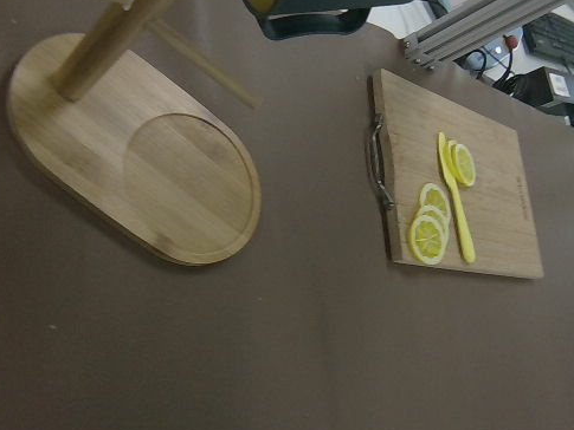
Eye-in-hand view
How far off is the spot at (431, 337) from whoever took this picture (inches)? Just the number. 24.5
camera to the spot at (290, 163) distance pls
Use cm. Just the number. 54.9
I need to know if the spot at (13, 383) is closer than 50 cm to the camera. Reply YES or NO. YES.
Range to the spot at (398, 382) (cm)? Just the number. 57.0
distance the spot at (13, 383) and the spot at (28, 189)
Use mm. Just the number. 127
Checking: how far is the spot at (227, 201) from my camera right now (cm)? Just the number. 47.6
